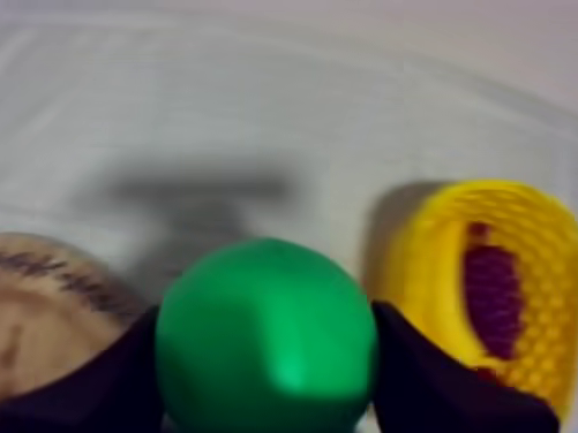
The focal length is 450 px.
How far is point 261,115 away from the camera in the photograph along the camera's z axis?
396mm

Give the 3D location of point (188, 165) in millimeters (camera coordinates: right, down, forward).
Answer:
(-86, -44, 378)

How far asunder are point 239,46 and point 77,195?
0.202 meters

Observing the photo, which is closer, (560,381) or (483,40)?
(560,381)

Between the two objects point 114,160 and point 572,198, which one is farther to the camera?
point 572,198

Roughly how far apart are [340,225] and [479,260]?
12.8 centimetres

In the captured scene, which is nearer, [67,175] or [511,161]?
[67,175]

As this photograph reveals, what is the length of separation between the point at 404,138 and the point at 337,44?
0.377 feet

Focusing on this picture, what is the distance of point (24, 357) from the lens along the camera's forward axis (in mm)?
325

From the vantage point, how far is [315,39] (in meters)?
0.417

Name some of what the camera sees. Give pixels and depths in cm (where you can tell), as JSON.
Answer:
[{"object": "green pear", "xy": [265, 335]}, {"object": "yellow basket", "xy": [407, 265], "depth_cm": 30.4}]

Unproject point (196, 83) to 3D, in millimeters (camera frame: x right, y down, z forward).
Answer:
(-84, -121, 391)

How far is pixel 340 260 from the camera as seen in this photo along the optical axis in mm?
385

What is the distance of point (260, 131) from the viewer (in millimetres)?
393

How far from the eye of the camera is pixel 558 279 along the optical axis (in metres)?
0.351

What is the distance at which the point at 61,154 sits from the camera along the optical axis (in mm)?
360

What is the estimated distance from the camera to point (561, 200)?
1.441ft

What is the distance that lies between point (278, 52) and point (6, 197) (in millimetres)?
288
